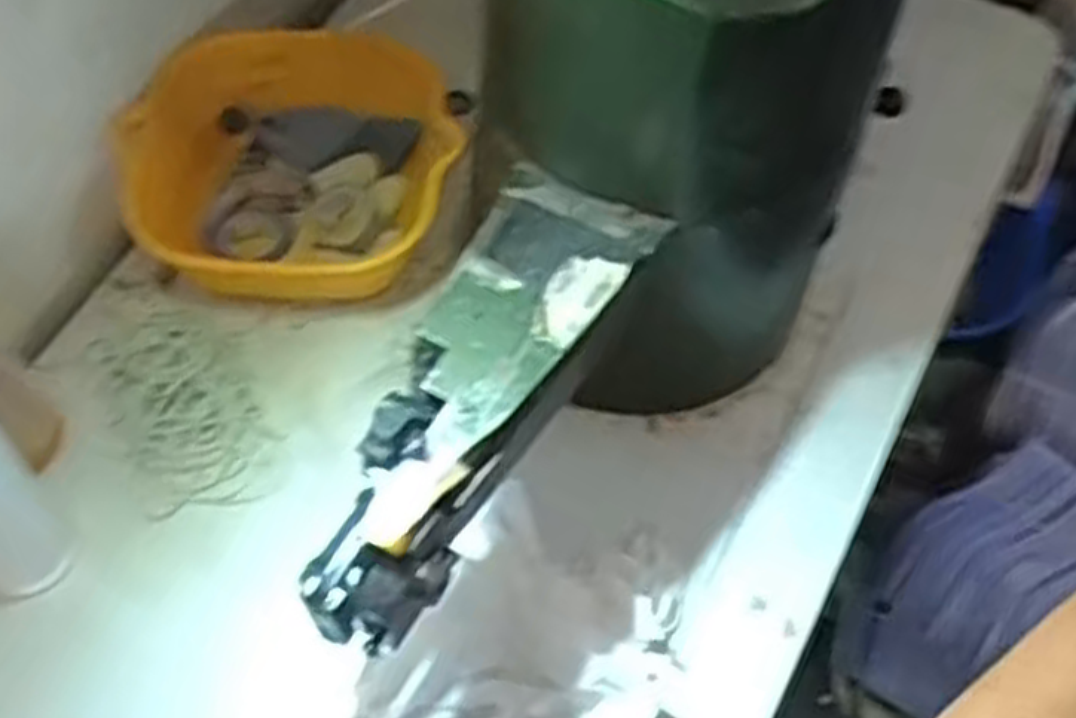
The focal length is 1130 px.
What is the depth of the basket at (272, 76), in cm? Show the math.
Edges: (111, 142), (468, 142)
Real span ≈ 24.4 cm
Span in pixels = 468 − 111 = 357 px
Distance from the camera = focal length × real span ÷ span in pixels = 1130 × 24.4 ÷ 357 = 77.2 cm
